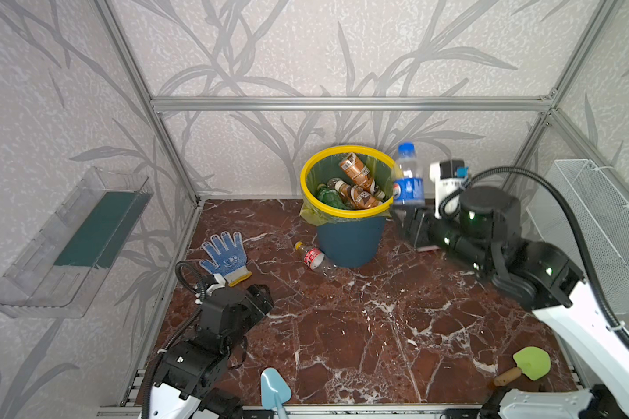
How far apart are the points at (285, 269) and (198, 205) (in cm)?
47.8
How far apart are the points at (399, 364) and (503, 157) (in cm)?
81.4
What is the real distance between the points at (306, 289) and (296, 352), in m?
0.193
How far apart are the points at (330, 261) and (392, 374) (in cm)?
37.6
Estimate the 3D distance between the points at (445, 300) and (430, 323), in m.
0.094
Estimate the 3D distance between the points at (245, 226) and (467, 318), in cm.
78.7
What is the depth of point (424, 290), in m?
0.990
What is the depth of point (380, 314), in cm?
93.8
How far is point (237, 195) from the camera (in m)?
1.280
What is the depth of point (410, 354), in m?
0.864
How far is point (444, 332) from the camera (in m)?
0.911
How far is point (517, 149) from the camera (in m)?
1.130
